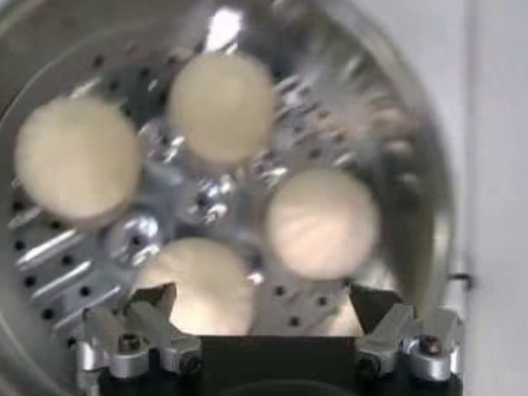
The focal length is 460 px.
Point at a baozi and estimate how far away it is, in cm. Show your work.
Location: (78, 156)
Endpoints: (46, 104), (109, 210)
Span in pixels = √((109 - 46)² + (210 - 104)²) = 123 px
Physical span ≈ 7.7 cm
Depth = focal length · physical span / span in pixels = 460 · 7.7 / 123 = 28.8 cm
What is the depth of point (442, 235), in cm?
27.1
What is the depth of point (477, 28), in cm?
60.4
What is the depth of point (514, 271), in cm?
52.4
